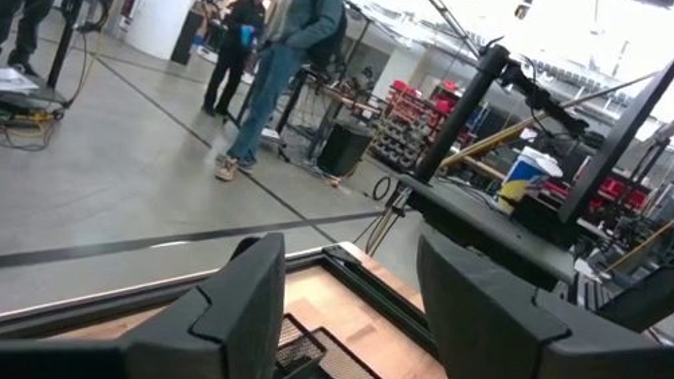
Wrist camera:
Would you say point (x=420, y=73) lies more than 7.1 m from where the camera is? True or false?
false
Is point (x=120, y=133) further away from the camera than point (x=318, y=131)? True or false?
false
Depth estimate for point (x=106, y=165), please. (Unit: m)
~2.51 m
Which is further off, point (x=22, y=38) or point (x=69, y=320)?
point (x=22, y=38)
